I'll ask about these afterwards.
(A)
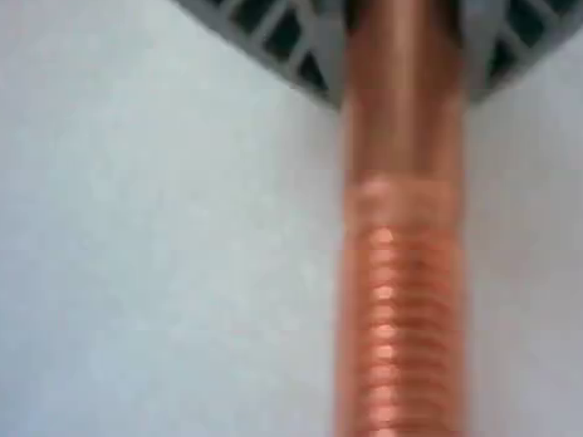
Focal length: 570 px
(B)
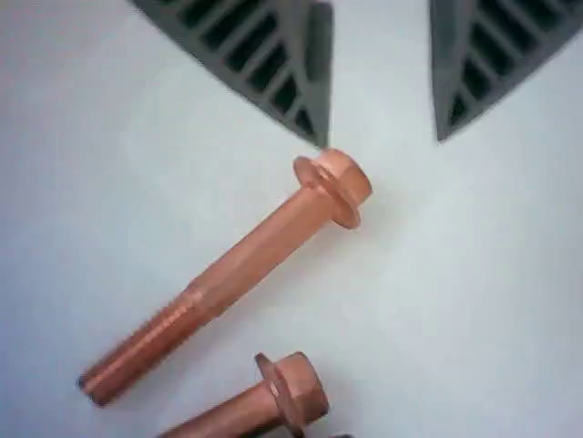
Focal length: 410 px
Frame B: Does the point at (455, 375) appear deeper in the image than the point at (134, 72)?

yes

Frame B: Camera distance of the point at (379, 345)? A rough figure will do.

24cm or so.

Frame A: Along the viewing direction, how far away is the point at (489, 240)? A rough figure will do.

Maybe 13cm.

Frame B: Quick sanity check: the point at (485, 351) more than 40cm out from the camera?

no

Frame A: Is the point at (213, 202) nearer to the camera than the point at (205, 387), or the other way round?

I'd say the point at (213, 202).

